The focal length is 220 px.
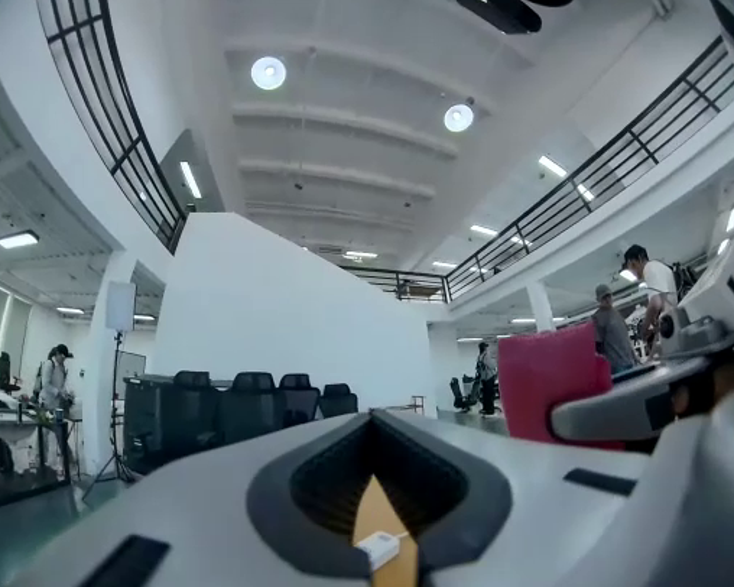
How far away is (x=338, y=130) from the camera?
411.7 centimetres

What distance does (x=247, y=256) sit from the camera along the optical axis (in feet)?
9.107

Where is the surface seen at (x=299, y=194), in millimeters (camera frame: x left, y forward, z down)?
(1815, 5549, -2700)

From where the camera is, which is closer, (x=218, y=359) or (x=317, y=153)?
(x=218, y=359)

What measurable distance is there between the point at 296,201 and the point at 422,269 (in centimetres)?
529.2

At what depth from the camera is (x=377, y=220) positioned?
6.554 meters

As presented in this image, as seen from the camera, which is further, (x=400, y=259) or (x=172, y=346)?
(x=400, y=259)

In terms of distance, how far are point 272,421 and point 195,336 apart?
5.325ft

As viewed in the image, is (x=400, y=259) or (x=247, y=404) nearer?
(x=247, y=404)

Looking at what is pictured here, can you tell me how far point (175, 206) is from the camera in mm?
2480

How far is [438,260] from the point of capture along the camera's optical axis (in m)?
8.120

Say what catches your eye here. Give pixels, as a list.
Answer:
- strip (380, 553)

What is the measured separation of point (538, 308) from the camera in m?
2.994

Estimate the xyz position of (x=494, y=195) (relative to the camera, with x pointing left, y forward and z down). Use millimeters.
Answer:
(-3355, 5047, -2610)

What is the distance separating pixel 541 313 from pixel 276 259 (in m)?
4.108

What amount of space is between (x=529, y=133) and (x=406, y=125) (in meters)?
2.557

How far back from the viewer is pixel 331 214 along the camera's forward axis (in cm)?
609.9

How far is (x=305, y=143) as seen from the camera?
4.306 metres
